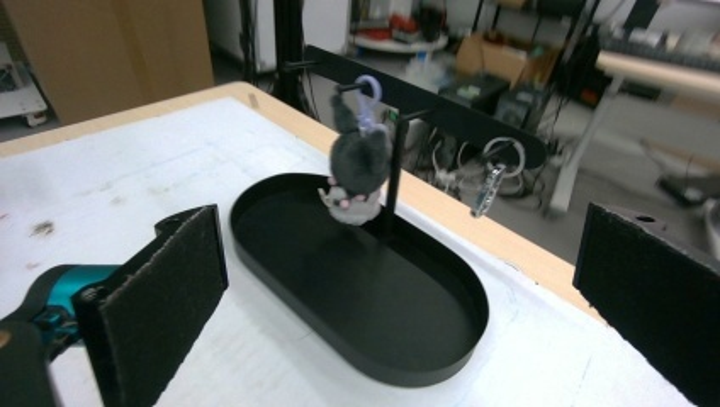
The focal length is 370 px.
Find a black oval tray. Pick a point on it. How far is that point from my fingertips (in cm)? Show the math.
Where the fingertips would meet: at (388, 224), depth ≈ 11.2 cm
Black oval tray: at (386, 292), depth ≈ 37.1 cm
Forward = object depth - fingertip depth = 37.1 - 11.2 = 25.9 cm
Right of the fingertips ≈ 1.8 cm
Down from the fingertips ≈ 8.4 cm
Total distance = √(forward² + right² + down²) = √(25.9² + 1.8² + 8.4²) = 27.3 cm
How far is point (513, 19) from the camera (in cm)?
253.3
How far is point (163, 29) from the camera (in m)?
1.753
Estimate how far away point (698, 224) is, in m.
1.586
